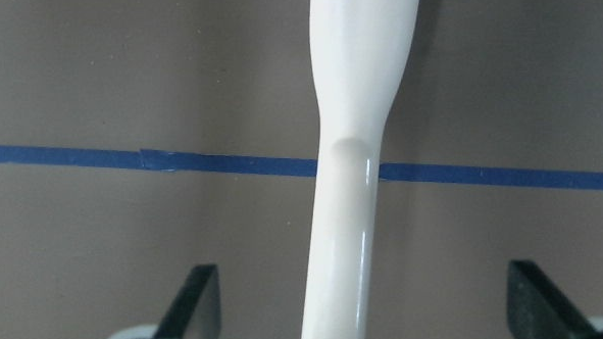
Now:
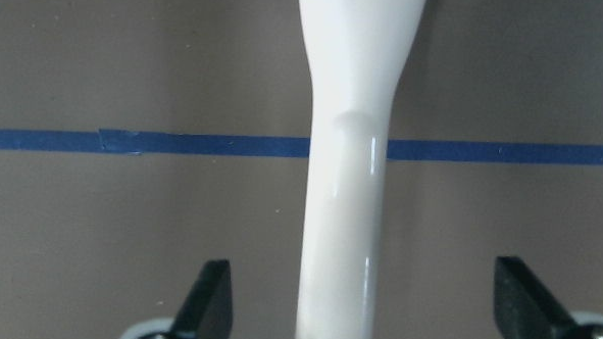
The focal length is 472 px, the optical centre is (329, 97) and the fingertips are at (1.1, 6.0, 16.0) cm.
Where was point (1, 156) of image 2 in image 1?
[57, 171]
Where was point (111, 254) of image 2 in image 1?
[144, 259]
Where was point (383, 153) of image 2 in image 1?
[375, 174]
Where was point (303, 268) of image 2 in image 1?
[309, 274]
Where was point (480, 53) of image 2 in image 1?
[462, 91]
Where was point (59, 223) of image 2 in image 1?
[101, 229]
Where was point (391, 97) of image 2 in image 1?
[382, 127]
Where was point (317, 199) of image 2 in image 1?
[322, 213]
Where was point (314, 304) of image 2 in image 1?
[318, 308]
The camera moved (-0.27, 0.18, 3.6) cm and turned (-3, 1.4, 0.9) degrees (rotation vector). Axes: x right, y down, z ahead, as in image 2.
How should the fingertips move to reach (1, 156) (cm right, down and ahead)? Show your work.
Match in image 1: (57, 171)
Lens distortion: small
Without the rotation = (57, 171) rotated by (3, -1.4, -0.9) degrees = (44, 151)
Shift in x = 44 - 1 = 43 px
Pixels from centre = 44 - 329 = -285 px
Depth = (focal length * move right - pixels from centre * move ahead) / shift = (472 * (-0.27) - (-285) * 3.6) / 43 = (-127.44 - (-1026)) / 43 = 898.56 / 43 = 20.9 cm
Right of the camera = (x - centre x) * depth / focal length = (1 - 329) * 20.9 / 472 = -14.5 cm
Down from the camera = (y - centre y) * depth / focal length = (156 - 97) * 20.9 / 472 = 2.6 cm
From the fingertips = (right, down, depth) - fingertips = (-14.5, 2.6, 20.9) - (1.1, 6.0, 16.0) = (-15.6, -3.4, 4.9) cm
Between the fingers? no
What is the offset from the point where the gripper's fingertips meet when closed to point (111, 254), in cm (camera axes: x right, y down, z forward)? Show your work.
Match in image 1: (144, 259)
Lens distortion: small
Without the rotation = (144, 259) rotated by (3, -1.4, -0.9) degrees = (136, 236)
Shift in x = 136 - 111 = 25 px
Pixels from centre = 136 - 329 = -193 px
Depth = (focal length * move right - pixels from centre * move ahead) / shift = (472 * (-0.27) - (-193) * 3.6) / 25 = (-127.44 - (-694.8)) / 25 = 567.36 / 25 = 22.7 cm
Right of the camera = (x - centre x) * depth / focal length = (111 - 329) * 22.7 / 472 = -10.5 cm
Down from the camera = (y - centre y) * depth / focal length = (254 - 97) * 22.7 / 472 = 7.6 cm
From the fingertips = (right, down, depth) - fingertips = (-10.5, 7.6, 22.7) - (1.1, 6.0, 16.0) = (-11.6, 1.6, 6.7) cm
Between the fingers? no
